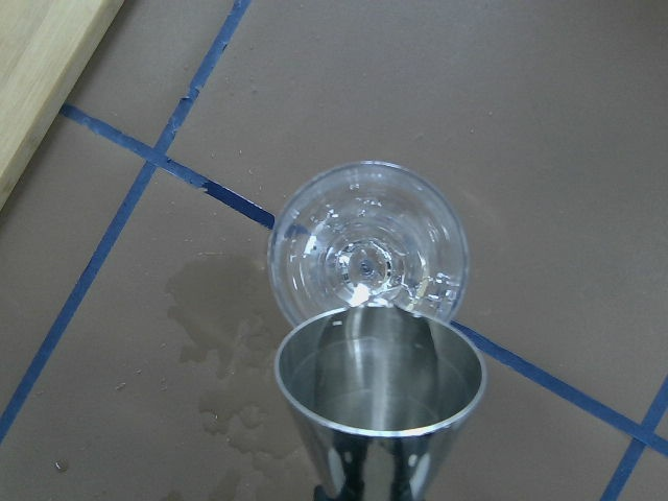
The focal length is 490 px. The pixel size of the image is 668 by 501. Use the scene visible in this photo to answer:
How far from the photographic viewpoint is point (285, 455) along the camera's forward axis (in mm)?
345

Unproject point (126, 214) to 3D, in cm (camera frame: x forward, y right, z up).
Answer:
(36.1, -15.5, 2.9)

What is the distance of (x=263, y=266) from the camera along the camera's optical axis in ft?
1.157

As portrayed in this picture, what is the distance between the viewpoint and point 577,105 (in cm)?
34.5

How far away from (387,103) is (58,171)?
0.825 feet

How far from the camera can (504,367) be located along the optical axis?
33.8 cm

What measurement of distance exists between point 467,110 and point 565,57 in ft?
0.259

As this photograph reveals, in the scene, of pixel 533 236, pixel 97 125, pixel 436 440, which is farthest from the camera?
pixel 97 125

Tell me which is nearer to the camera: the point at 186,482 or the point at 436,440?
the point at 436,440

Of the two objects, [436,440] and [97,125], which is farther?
[97,125]

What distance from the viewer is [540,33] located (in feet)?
1.144

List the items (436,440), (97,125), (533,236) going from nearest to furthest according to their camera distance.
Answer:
(436,440), (533,236), (97,125)

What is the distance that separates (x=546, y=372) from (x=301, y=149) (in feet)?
0.767

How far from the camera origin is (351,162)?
13.91 inches

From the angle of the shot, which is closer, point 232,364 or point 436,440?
point 436,440

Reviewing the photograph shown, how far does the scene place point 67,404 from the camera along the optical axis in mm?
357

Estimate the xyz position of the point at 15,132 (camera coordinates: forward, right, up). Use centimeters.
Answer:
(35.4, -23.4, 8.9)

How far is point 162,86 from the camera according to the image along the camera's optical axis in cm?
36.4

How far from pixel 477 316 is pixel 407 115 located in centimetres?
15.3

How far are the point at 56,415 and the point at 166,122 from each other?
0.761 ft

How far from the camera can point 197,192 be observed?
1.177 ft

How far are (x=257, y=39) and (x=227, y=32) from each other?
0.024 metres

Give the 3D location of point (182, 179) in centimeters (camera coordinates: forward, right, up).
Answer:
(36.0, -11.3, 5.5)
